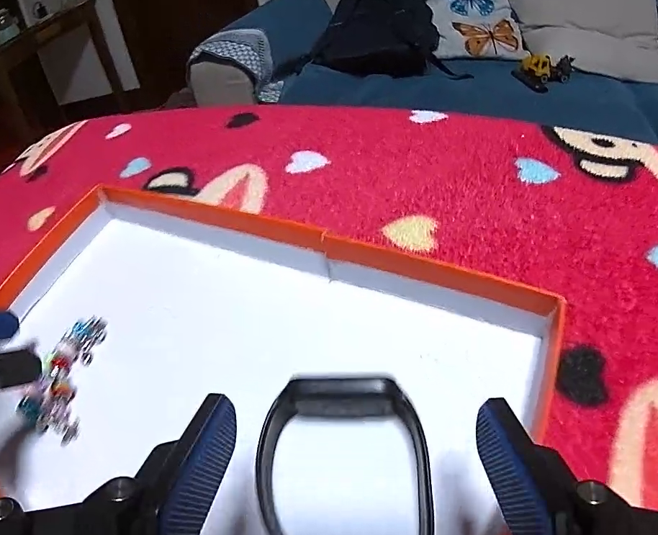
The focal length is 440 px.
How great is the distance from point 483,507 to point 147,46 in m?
2.629

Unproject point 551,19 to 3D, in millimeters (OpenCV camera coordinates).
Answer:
(756, -872, 1221)

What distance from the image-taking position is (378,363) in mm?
194

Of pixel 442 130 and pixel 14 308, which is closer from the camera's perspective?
pixel 14 308

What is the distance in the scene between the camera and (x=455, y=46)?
1276 millimetres

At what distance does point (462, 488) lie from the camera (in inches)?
5.91

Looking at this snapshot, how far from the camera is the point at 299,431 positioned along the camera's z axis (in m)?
0.177

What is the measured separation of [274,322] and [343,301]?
3.6 cm

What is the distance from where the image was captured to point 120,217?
294 mm

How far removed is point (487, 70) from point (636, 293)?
1231 millimetres

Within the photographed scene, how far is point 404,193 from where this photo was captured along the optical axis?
27.9cm

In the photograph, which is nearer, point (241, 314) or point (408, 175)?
point (241, 314)

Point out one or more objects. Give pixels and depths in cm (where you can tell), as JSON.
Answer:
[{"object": "beaded bracelet", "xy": [64, 384]}, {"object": "black wristband", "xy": [345, 478], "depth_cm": 16.1}]

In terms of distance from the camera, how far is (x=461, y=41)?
1275mm

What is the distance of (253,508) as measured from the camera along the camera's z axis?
15.6cm

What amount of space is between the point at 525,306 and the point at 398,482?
0.094 meters

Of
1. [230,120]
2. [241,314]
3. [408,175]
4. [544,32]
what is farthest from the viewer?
[544,32]

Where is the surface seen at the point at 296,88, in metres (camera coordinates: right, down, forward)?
(-0.098, -0.523, 1.224)
